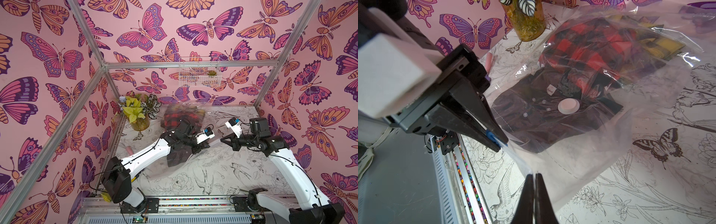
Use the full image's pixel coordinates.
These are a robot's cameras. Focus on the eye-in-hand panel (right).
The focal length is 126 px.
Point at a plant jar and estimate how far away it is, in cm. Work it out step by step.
Location: (525, 23)
Edge pixels: (510, 21), (543, 14)
Span in pixels = sqrt((543 - 510)^2 + (21 - 14)^2) = 34 px
Actual span ≈ 14.6 cm
Distance from the camera = focal length * actual span / span in pixels = 126 * 14.6 / 34 = 54.1 cm
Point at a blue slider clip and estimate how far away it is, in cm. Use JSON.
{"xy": [491, 135], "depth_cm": 14.1}
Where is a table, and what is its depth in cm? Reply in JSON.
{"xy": [648, 184], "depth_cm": 25.2}
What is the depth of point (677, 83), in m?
0.307
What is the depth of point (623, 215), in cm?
24.7
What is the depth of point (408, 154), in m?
0.567
